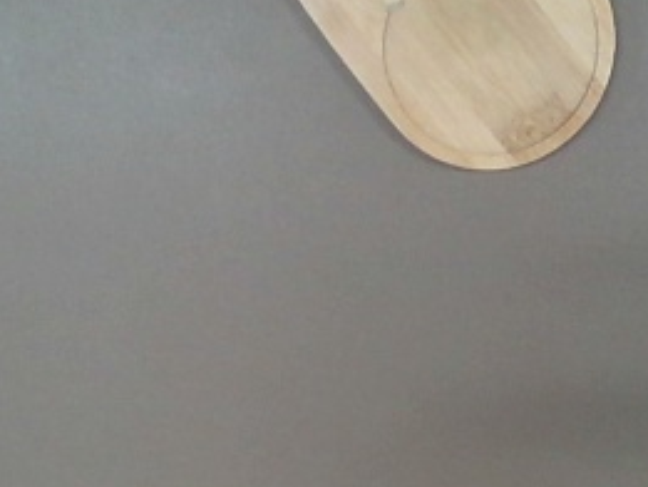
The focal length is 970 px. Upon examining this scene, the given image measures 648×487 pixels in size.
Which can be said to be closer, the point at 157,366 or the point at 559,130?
the point at 559,130

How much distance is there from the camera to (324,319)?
58.0cm

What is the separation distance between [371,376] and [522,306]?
100 mm

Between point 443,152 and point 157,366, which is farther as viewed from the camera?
point 157,366

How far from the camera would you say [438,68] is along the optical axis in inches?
21.63

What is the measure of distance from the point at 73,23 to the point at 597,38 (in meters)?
0.297

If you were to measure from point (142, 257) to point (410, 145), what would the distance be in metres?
0.173

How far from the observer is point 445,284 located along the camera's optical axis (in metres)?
0.573

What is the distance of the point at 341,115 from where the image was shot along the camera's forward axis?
1.858 ft

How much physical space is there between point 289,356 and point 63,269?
14.6cm

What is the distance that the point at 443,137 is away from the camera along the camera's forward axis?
0.553 m

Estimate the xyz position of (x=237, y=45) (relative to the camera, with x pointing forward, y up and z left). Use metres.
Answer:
(0.567, 0.111, 0.049)

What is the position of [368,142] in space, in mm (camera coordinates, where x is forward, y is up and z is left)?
(567, 57, -26)

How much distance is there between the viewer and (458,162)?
0.555 metres

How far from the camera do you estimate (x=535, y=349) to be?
0.573 m

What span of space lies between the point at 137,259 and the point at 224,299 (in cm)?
5.7

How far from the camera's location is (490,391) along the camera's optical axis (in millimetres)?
578

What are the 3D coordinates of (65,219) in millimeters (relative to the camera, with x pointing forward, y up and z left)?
(584, 13, 154)

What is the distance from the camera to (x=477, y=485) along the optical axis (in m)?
0.585

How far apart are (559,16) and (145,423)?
343 millimetres
